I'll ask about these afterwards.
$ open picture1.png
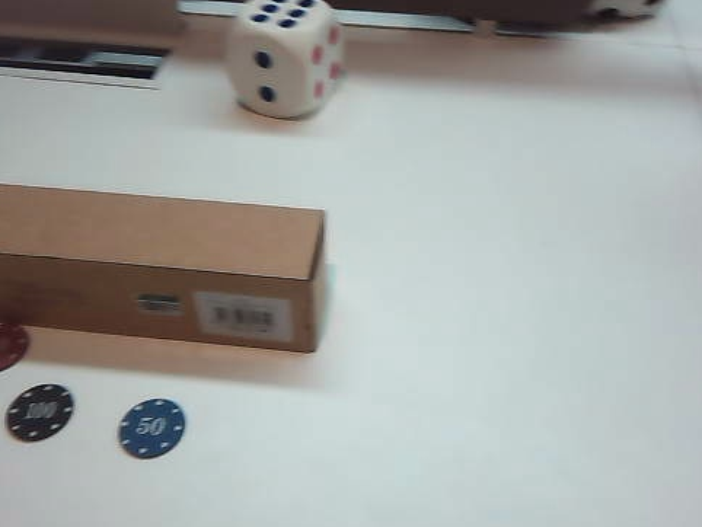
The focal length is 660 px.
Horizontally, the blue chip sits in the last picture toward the left.
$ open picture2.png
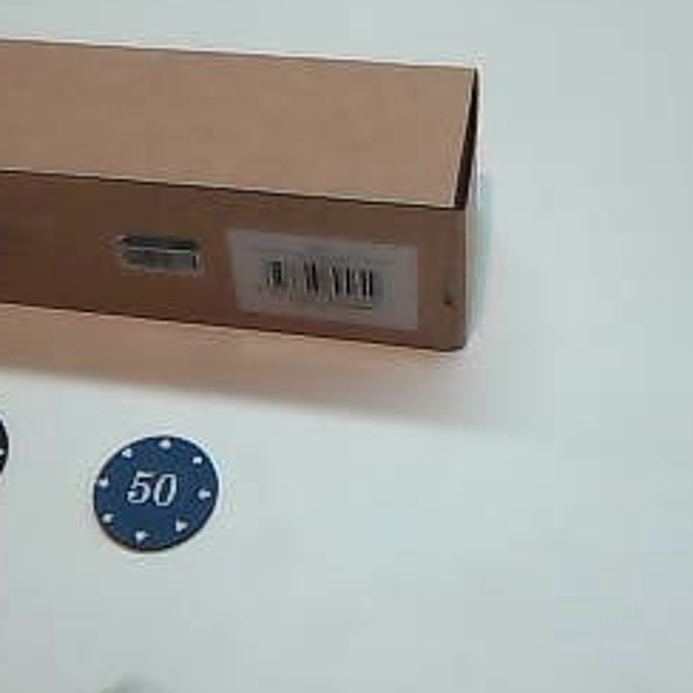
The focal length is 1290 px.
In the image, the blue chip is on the left.
